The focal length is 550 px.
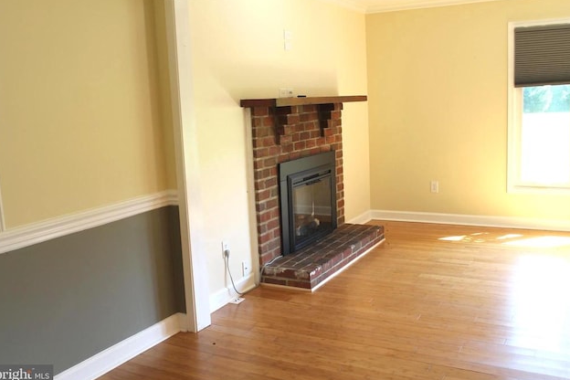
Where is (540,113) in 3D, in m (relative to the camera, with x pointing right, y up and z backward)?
(2.49, 0.75, -5.43)

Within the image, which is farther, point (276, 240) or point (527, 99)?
point (527, 99)

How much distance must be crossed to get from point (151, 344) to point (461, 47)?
4.21m

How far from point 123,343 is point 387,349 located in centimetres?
144

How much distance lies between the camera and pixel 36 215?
2543 millimetres

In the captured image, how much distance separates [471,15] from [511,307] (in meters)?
3.20

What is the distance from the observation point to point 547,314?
11.1 ft

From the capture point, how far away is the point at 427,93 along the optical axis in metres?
5.84

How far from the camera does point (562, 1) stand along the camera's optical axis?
5120mm

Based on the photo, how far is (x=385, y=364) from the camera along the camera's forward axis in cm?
285

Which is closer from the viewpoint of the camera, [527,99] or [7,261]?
[7,261]

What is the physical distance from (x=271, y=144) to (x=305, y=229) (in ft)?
2.99

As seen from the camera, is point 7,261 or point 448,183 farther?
point 448,183

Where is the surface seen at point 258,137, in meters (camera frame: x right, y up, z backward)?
(-0.19, 0.39, -4.10)

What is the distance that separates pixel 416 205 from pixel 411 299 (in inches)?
96.8

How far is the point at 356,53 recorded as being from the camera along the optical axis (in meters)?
5.84

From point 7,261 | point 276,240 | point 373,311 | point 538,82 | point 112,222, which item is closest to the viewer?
point 7,261

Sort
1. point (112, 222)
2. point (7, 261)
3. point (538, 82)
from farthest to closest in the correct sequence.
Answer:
point (538, 82)
point (112, 222)
point (7, 261)

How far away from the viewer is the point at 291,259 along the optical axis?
4.30 m

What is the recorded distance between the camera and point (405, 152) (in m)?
6.06

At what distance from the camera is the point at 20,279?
8.14 ft

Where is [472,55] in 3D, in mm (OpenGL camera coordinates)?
(1882, 1351, -5573)

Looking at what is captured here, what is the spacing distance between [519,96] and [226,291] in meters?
3.55
